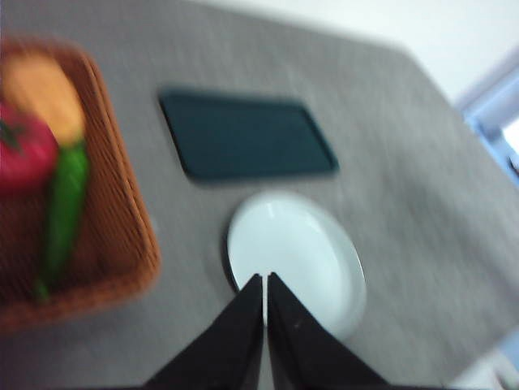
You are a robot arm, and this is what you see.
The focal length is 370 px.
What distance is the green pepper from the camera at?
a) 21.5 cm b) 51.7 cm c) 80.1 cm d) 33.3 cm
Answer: d
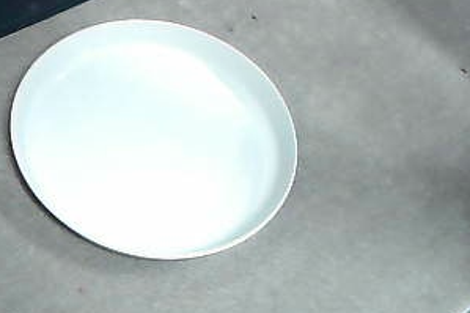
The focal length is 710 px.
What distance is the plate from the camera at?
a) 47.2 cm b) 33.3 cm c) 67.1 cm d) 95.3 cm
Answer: a
